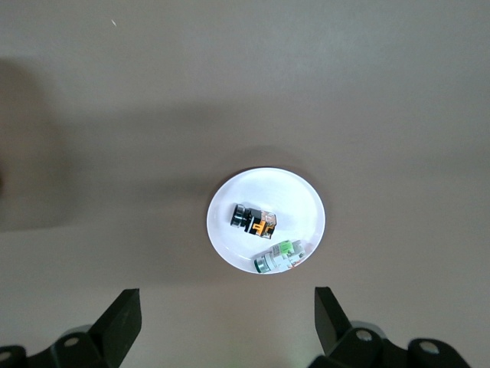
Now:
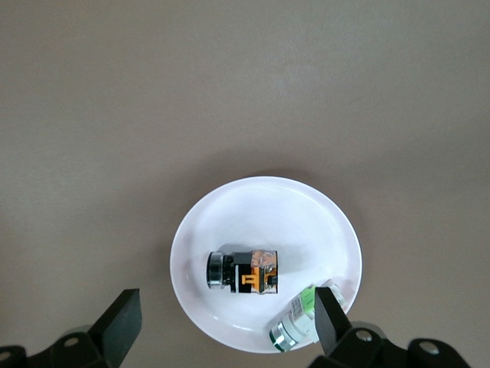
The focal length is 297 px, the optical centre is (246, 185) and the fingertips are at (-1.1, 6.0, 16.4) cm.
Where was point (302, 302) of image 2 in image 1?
[280, 248]
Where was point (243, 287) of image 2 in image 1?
[251, 230]
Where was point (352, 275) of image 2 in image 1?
[313, 241]
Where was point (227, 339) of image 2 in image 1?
[227, 258]
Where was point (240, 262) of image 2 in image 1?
[255, 216]
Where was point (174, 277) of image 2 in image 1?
[209, 213]
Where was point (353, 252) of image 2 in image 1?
[319, 228]
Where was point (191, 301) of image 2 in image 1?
[213, 230]
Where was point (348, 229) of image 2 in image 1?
[322, 214]
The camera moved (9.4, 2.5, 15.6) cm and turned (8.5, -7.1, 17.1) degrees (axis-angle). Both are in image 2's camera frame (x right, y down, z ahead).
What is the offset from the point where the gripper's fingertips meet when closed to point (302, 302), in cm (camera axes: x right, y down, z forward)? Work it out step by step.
Same point in image 1: (280, 248)
Lens distortion: small
With the camera's turn undone = (280, 248) rotated by (-8.5, 7.1, -17.1) degrees = (345, 278)
Disparity in x = 345 - 302 = 43 px
Pixels from centre = 345 - 246 = 99 px
Depth = (focal length * move right - pixels from centre * move ahead) / disparity = (297 * 9.4 - 99 * 15.6) / 43 = (2791.8 - 1544.4) / 43 = 1247.4 / 43 = 29.0 cm
Right of the camera = (x - centre x) * depth / focal length = (302 - 246) * 29.0 / 297 = 5.5 cm
Down from the camera = (y - centre y) * depth / focal length = (302 - 185) * 29.0 / 297 = 11.4 cm
Offset = (right, down, depth) - fingertips = (5.5, 11.4, 29.0) - (-1.1, 6.0, 16.4) = (6.6, 5.4, 12.6) cm
Would closing now pinch that exact spot? no
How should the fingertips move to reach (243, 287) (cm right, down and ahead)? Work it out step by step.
Same point in image 1: (251, 230)
Lens distortion: small
With the camera's turn undone = (251, 230) rotated by (-8.5, 7.1, -17.1) degrees = (309, 267)
Disparity in x = 309 - 243 = 66 px
Pixels from centre = 309 - 246 = 63 px
Depth = (focal length * move right - pixels from centre * move ahead) / disparity = (297 * 9.4 - 63 * 15.6) / 66 = (2791.8 - 982.8) / 66 = 1809 / 66 = 27.4 cm
Right of the camera = (x - centre x) * depth / focal length = (243 - 246) * 27.4 / 297 = -0.3 cm
Down from the camera = (y - centre y) * depth / focal length = (287 - 185) * 27.4 / 297 = 9.4 cm
Offset = (right, down, depth) - fingertips = (-0.3, 9.4, 27.4) - (-1.1, 6.0, 16.4) = (0.8, 3.4, 11.0) cm
Would closing now pinch that exact spot? no
